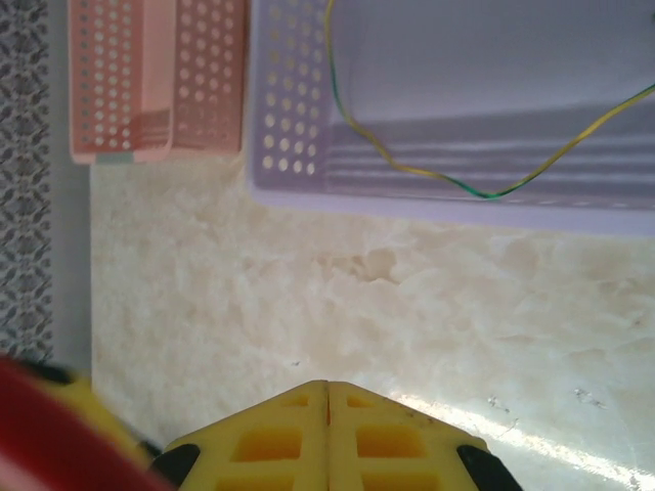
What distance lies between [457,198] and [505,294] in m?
0.070

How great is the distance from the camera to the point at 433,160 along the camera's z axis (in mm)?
283

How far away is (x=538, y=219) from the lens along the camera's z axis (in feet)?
0.568

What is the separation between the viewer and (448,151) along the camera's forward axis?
0.276 metres

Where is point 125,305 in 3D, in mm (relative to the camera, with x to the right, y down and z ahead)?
(-288, 79, 570)

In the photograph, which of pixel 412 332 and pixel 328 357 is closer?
pixel 412 332

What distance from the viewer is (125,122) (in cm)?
49.7

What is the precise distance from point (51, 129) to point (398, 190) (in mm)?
603

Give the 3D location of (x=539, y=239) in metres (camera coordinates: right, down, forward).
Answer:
(0.131, -0.006, 0.247)

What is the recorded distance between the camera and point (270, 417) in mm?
73

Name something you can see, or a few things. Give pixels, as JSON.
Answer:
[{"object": "yellow-green cable", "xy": [463, 185]}]

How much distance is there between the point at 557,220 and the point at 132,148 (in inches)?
19.49

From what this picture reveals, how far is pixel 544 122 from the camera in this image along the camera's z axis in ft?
0.787

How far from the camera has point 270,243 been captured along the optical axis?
0.388 m

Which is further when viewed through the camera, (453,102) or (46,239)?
(46,239)

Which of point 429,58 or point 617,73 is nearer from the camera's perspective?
point 617,73

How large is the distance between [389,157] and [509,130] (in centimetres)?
8.5

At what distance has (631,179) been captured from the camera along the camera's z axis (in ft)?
0.708
